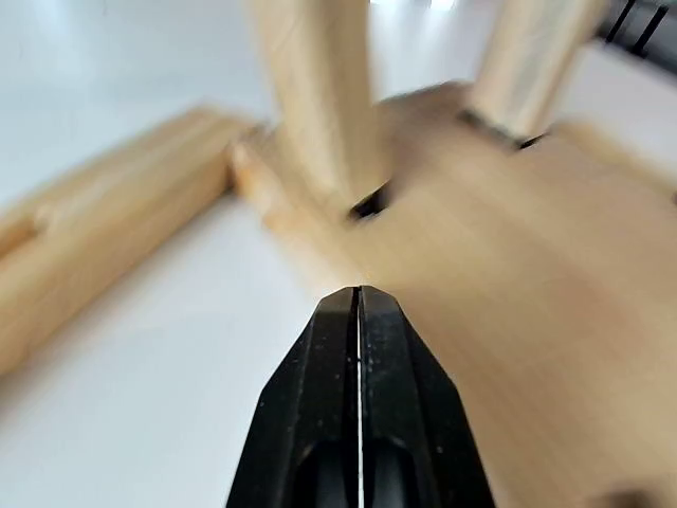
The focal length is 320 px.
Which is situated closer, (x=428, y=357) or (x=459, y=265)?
(x=428, y=357)

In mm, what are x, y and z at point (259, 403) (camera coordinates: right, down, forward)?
(-17, 24, 60)

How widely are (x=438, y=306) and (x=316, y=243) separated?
50 mm

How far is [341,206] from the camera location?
12.1 centimetres

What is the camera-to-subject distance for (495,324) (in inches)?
3.96

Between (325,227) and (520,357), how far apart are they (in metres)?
0.078

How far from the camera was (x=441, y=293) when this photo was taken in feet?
0.344

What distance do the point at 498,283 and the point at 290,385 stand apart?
8.2cm

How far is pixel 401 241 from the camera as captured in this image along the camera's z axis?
0.116 meters

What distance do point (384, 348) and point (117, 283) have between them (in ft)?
0.366

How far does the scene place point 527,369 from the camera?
0.092 meters

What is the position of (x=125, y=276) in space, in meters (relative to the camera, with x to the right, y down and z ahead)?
(-0.087, 0.001, 0.124)

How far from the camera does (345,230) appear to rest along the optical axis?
0.390ft

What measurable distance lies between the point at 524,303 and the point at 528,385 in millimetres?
29

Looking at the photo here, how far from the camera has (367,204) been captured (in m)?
0.125

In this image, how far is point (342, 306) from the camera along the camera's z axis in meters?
0.079

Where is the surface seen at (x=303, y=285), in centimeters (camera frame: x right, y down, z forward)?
(-1.8, 0.4, 12.7)

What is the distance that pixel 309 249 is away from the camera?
0.123 meters

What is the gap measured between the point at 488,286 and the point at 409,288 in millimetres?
28
